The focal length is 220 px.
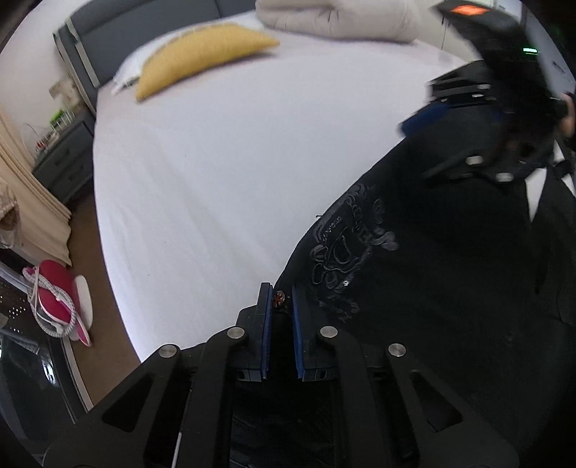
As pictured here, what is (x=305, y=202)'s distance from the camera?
20.4cm

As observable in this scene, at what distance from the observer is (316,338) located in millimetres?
73

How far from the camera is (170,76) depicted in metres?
0.422

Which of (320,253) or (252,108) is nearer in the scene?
(320,253)

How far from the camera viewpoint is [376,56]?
444mm

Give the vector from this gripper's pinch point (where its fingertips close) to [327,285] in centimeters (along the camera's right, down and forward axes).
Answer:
(2.7, -0.4, 0.1)

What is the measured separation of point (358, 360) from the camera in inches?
2.36

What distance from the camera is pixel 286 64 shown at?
397 millimetres

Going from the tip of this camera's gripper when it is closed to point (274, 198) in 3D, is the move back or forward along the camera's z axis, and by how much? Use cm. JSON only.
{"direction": "forward", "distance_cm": 7.9}

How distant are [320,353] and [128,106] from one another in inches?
25.44

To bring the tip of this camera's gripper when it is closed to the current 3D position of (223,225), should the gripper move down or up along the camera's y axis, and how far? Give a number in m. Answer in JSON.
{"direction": "up", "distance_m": 0.042}

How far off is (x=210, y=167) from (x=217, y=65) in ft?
1.427

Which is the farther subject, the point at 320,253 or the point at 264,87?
the point at 264,87

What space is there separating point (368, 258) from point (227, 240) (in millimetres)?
117

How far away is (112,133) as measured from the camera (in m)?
0.338

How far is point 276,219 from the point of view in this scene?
198 mm

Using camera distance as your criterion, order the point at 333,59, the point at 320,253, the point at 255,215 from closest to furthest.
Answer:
the point at 320,253
the point at 255,215
the point at 333,59

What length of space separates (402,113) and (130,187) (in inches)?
16.06

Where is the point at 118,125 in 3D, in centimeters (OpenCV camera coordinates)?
(-36.0, -23.8, 35.2)

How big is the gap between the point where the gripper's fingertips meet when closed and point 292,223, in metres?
0.078

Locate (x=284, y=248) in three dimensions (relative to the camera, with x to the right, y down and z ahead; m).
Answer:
(0.002, 0.012, 0.183)

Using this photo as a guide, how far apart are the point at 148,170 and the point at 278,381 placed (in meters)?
0.283

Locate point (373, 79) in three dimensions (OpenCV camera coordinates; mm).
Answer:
(181, -309, 344)

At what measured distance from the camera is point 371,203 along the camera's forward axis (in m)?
0.152

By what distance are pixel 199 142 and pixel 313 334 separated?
0.275 metres

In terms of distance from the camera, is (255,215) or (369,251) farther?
(255,215)

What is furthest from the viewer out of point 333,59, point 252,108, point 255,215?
point 333,59
